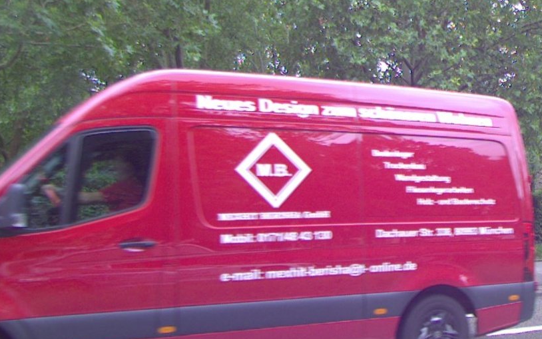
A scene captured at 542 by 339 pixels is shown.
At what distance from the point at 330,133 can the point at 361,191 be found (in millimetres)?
547

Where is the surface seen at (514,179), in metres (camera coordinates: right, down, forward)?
(2.36, 0.09, 6.11)

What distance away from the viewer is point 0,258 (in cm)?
497

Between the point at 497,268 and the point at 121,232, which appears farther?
the point at 497,268

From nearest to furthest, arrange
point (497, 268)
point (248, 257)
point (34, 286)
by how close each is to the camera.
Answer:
point (34, 286), point (248, 257), point (497, 268)

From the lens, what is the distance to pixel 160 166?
5.34 metres

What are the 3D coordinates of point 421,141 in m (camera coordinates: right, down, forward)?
(1.37, -0.26, 5.93)

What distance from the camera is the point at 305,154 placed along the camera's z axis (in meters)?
5.57

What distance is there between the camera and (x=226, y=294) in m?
5.26

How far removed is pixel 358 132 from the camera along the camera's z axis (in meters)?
5.74

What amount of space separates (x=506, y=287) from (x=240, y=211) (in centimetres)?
276

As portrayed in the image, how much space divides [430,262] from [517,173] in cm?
132

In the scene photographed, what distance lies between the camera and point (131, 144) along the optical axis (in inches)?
207

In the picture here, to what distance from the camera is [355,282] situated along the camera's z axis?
5532mm

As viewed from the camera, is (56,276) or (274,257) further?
(274,257)

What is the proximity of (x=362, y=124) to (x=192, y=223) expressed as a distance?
1669 mm

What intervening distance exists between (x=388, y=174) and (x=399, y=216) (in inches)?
14.9

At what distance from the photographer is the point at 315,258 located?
5437 mm

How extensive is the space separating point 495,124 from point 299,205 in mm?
2145

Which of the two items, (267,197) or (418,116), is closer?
(267,197)

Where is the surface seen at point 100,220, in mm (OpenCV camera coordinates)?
(-1174, 351, 5053)

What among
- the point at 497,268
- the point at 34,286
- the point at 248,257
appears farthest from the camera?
the point at 497,268

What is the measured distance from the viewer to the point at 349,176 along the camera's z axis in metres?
5.62
